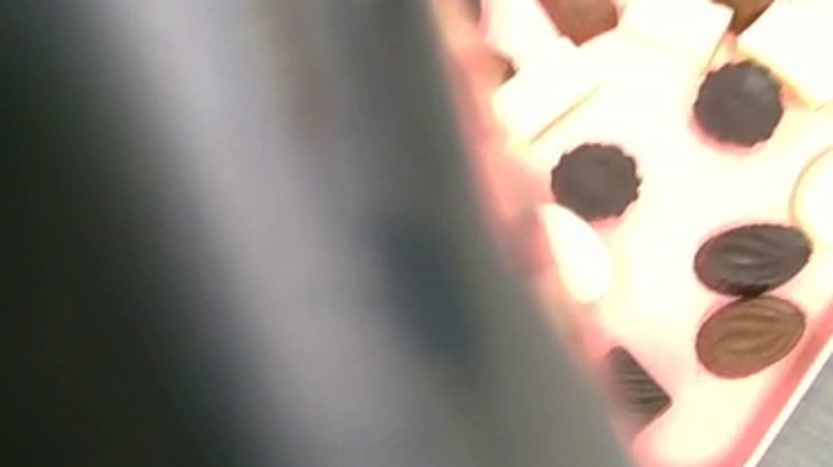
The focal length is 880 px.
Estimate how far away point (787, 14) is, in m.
0.304
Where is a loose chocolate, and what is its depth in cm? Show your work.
Position in the image: (595, 182)
Endpoints: (563, 154), (626, 205)
Size in pixels = √((626 − 563)² + (205 − 154)²) = 81 px
Actual size ≈ 2.8 cm
Depth = focal length × actual size ÷ size in pixels = 880 × 2.8 ÷ 81 = 30.4 cm
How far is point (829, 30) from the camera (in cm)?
30.5
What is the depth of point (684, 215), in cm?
30.6
